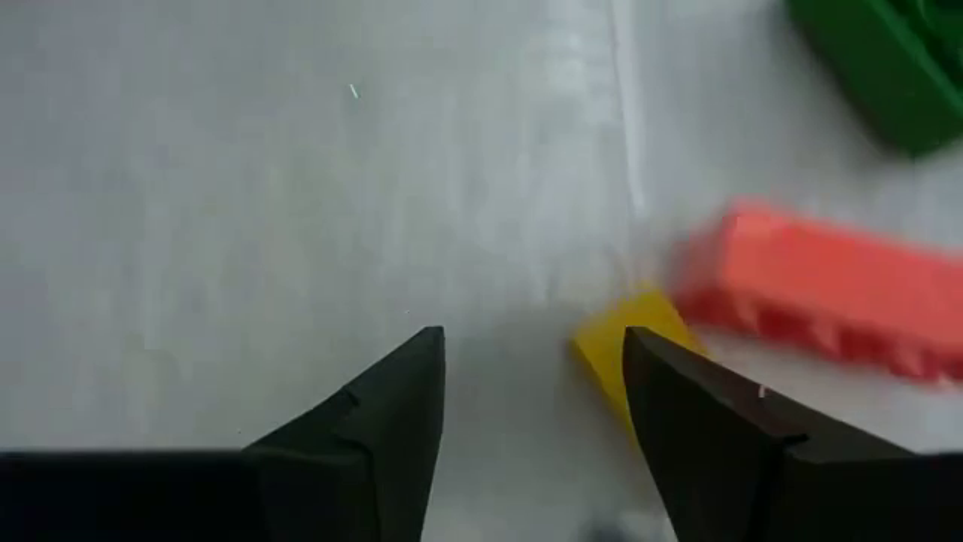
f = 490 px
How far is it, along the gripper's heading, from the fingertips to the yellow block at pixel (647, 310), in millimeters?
I'd say 17 millimeters.
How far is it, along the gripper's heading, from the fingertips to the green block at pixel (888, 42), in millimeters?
I'd say 35 millimeters.
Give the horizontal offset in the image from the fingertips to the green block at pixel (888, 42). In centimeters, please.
Just about 9 centimeters right.
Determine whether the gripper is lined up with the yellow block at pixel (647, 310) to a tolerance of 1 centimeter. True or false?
false
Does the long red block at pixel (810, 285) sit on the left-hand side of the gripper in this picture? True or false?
false
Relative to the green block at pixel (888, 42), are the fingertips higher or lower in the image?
In the image, the fingertips appear lower than the green block at pixel (888, 42).
